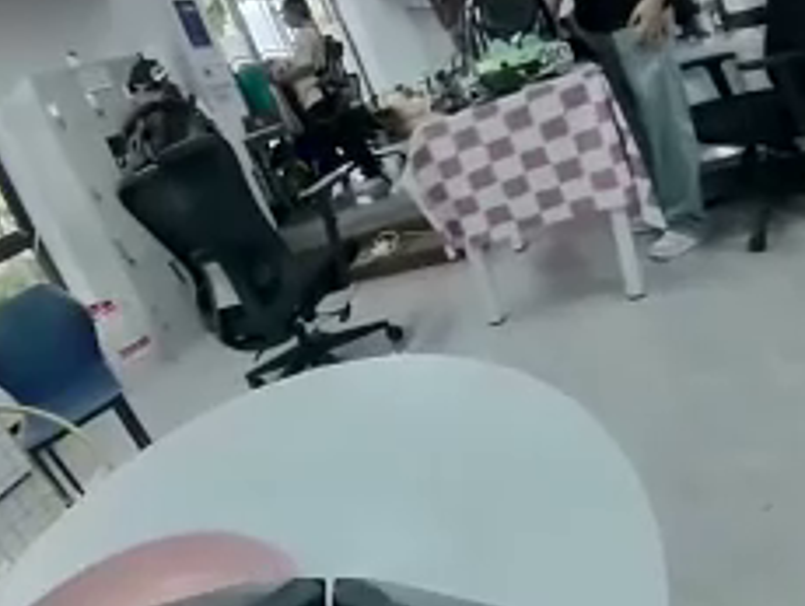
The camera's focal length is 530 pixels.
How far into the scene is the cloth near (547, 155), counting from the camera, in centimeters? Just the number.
148.0

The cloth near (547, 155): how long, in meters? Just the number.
0.672

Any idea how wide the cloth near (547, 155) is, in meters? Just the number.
0.404

